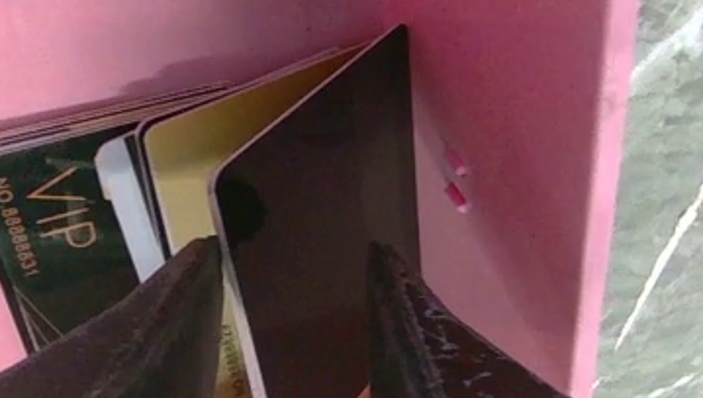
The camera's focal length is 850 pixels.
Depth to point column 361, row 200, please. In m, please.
0.169 metres.
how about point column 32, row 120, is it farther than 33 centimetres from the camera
No.
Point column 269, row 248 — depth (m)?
0.153 metres.
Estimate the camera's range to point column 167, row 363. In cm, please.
10.1 centimetres.
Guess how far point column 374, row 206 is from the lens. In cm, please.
17.3 centimetres.
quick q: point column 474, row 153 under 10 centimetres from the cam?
No.
